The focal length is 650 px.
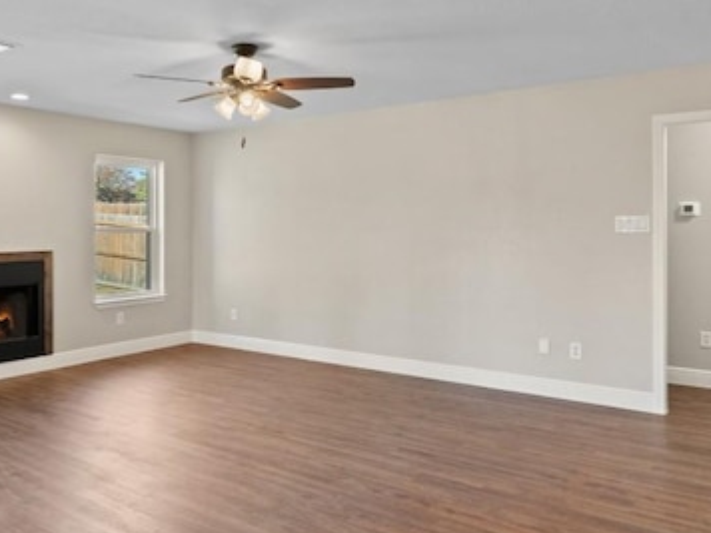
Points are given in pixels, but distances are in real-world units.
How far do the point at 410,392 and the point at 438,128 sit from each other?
2.36 metres

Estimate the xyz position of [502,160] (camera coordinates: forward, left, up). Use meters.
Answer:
(5.75, -1.22, 0.91)

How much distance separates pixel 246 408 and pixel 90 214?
9.51 feet

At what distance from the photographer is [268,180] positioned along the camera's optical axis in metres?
7.07

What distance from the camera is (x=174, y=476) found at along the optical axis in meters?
3.57

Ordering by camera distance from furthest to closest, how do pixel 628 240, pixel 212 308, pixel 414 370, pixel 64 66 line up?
pixel 212 308
pixel 414 370
pixel 628 240
pixel 64 66

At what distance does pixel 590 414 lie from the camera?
513 cm

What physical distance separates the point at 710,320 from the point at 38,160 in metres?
6.18

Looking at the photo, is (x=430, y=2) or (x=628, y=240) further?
(x=628, y=240)

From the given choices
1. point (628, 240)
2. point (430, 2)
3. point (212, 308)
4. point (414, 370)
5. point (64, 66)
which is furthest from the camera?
point (212, 308)

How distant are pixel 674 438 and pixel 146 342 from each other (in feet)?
16.6

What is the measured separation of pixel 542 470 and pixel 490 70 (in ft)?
9.08

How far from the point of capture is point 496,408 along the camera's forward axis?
5.22m

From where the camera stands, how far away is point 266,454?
399 centimetres

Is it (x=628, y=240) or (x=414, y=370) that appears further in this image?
(x=414, y=370)

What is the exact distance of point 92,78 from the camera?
15.3 feet

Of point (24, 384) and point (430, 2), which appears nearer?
point (430, 2)

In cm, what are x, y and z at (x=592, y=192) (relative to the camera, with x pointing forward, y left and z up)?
(538, -182, 59)

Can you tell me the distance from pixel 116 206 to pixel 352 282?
2.72m

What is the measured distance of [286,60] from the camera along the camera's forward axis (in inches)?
171

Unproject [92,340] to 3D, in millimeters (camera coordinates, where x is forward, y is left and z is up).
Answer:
(6505, 2743, -773)

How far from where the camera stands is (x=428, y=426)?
184 inches

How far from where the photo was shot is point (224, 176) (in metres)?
7.40
